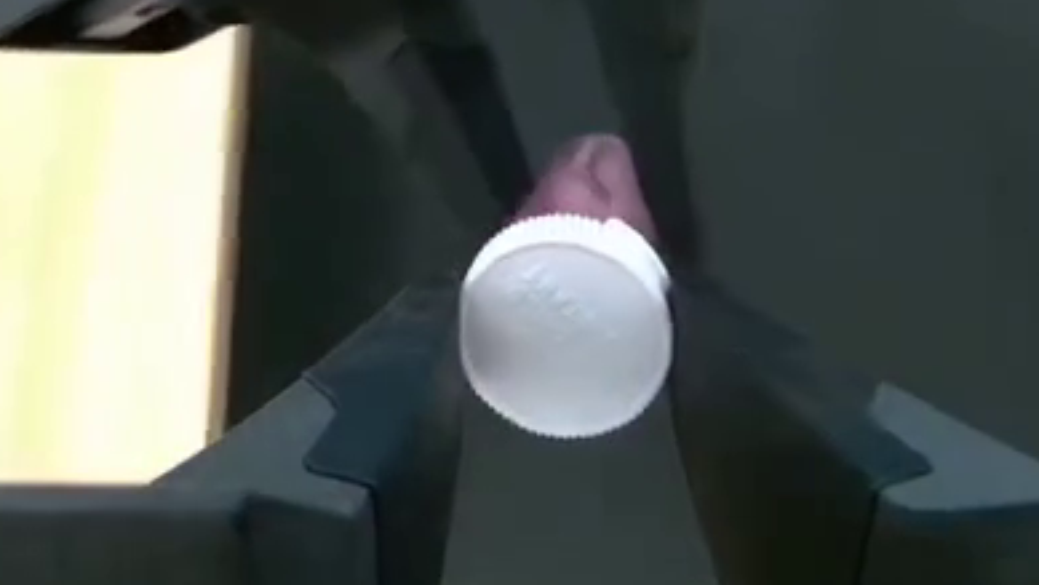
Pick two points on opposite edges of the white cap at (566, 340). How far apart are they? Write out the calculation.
True size ≈ 2.7 cm
Opposite edges: (566, 217), (566, 439)
Size in the image = 439 - 217 = 222 px
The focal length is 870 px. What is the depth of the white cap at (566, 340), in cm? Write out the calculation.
Distance = focal length × true size / size in the image = 870 × 2.7 / 222 = 10.6 cm
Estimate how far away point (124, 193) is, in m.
0.314
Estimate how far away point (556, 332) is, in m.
0.102
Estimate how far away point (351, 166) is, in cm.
46.6
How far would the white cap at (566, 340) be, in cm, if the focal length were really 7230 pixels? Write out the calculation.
Distance = focal length × true size / size in the image = 7230 × 2.7 / 222 = 87.9 cm
